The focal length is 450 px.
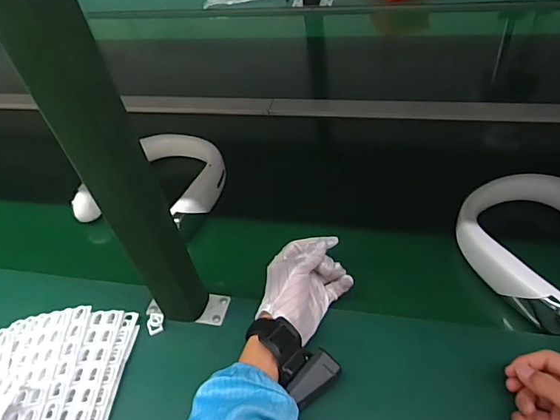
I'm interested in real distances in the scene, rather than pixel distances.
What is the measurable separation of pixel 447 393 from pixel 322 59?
3.318 ft

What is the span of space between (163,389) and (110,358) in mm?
70

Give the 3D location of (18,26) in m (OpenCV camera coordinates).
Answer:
(-0.164, -0.115, 0.293)

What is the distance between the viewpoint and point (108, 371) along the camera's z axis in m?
0.495

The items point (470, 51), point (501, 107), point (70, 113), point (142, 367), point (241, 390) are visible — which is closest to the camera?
point (70, 113)

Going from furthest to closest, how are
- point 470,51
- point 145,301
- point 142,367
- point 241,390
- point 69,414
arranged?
point 470,51, point 145,301, point 142,367, point 69,414, point 241,390

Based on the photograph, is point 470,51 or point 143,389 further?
point 470,51

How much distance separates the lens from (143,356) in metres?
0.516

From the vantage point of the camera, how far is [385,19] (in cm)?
118.5

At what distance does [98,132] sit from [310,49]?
997 mm

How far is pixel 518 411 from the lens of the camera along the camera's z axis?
15.75 inches

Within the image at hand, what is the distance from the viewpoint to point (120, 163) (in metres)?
0.375

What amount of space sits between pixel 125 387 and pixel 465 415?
36.0 centimetres

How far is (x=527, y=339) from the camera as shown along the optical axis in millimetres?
487

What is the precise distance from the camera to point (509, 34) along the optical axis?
118.9 cm

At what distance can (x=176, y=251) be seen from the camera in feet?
1.589

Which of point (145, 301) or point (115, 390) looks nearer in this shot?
point (115, 390)

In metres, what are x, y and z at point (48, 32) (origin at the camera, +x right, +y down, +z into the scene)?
(-0.149, -0.113, 0.298)

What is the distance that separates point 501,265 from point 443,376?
148 mm

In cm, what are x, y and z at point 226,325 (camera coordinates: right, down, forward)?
(-6.3, 13.9, 53.2)

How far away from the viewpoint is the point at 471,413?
1.397ft

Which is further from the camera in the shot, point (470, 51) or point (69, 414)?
point (470, 51)

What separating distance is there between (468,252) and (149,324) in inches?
15.96
